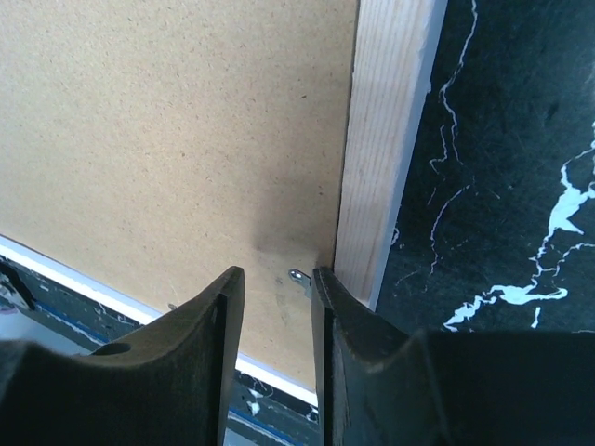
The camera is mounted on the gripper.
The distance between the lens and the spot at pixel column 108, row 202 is 212 millimeters.
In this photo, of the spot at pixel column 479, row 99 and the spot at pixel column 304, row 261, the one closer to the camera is the spot at pixel column 479, row 99.
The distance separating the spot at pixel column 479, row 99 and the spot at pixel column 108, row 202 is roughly 183 millimeters.
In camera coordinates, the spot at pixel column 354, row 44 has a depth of 102 millimeters.
